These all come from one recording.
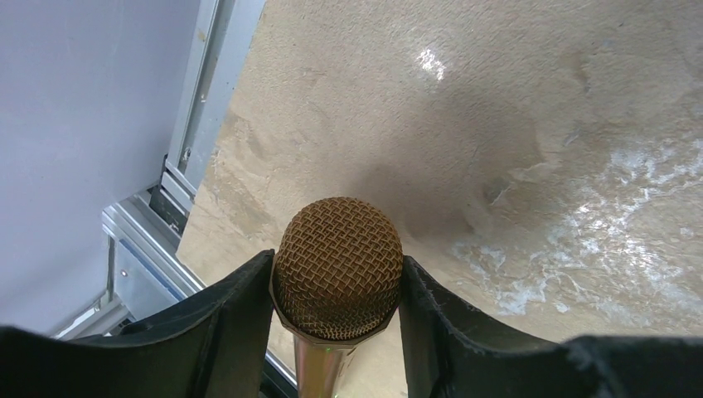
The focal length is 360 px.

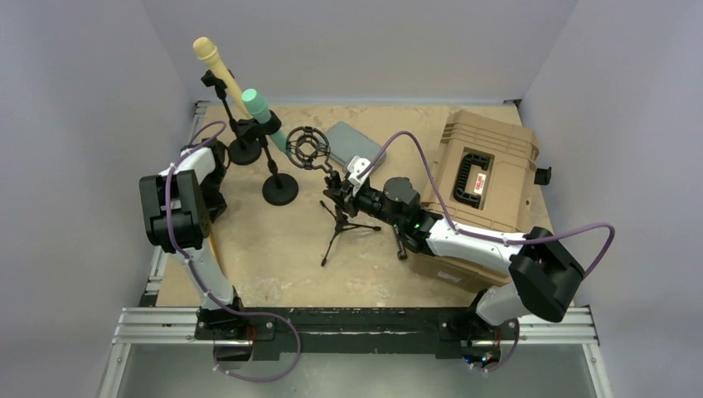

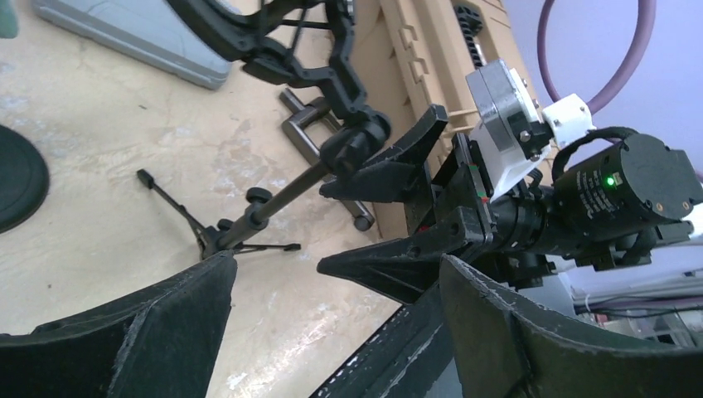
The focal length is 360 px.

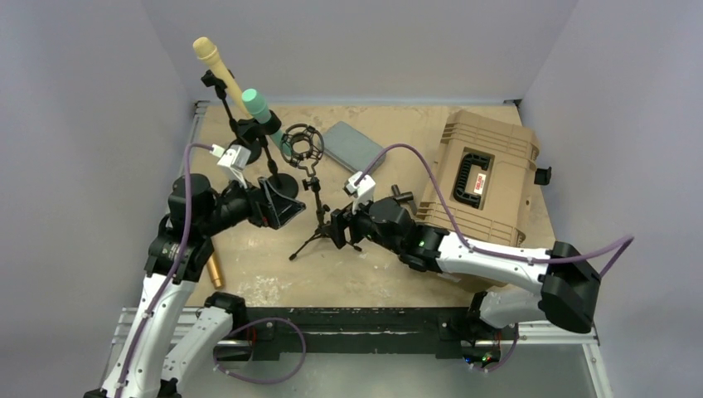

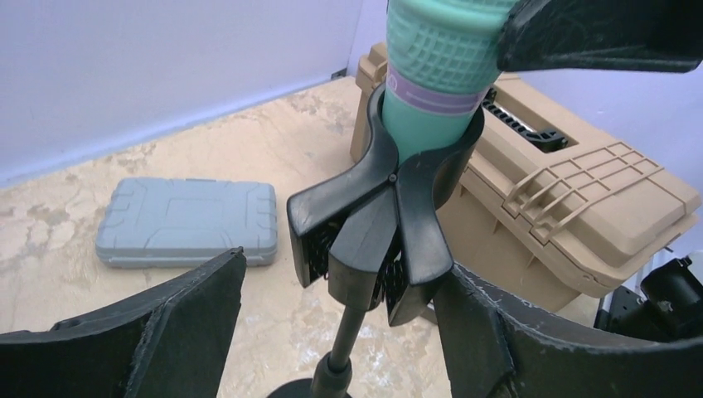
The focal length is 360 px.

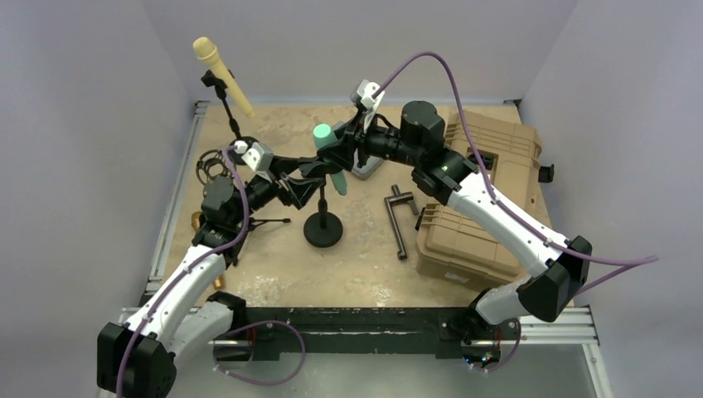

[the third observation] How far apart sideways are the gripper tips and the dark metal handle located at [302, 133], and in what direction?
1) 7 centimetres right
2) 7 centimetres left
2

